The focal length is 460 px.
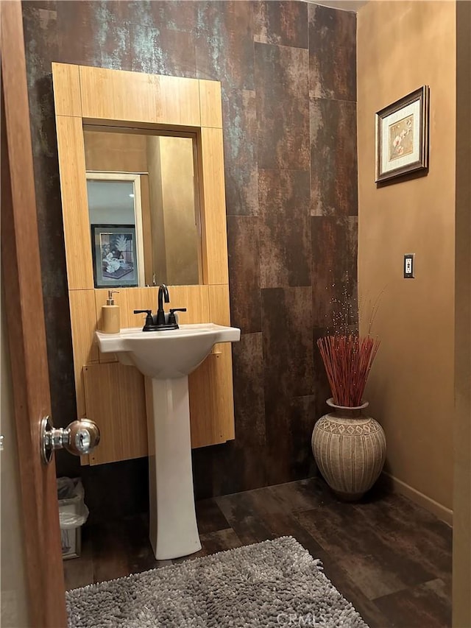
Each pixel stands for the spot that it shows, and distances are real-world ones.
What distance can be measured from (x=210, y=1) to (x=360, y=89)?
0.91 m

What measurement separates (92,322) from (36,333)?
1.43 metres

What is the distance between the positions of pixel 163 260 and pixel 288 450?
4.17 feet

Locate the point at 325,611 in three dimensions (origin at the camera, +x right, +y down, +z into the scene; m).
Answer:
(0.31, 1.03, 1.60)

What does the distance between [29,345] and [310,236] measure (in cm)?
211

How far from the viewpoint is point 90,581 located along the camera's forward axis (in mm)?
1818

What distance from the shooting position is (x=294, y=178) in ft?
8.26

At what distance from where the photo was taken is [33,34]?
202 cm

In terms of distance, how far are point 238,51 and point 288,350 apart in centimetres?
157

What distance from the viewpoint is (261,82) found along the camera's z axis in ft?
7.91

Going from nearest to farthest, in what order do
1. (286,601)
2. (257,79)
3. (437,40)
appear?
1. (286,601)
2. (437,40)
3. (257,79)

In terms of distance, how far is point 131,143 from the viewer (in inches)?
85.5

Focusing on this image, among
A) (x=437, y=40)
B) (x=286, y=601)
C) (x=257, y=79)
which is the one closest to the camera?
(x=286, y=601)

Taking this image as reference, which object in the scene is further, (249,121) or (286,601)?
(249,121)

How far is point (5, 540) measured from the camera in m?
0.55

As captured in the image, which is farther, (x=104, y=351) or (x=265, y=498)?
(x=265, y=498)

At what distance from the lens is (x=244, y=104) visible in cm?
238

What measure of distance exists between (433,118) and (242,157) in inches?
35.8

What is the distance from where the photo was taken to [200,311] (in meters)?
2.30

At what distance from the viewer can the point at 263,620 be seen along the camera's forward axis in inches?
62.2

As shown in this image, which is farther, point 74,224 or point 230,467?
point 230,467

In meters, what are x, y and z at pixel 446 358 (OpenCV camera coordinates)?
(0.95, 0.20, 2.08)

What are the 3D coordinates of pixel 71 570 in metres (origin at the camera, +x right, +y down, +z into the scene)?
(-0.67, 1.05, 1.90)
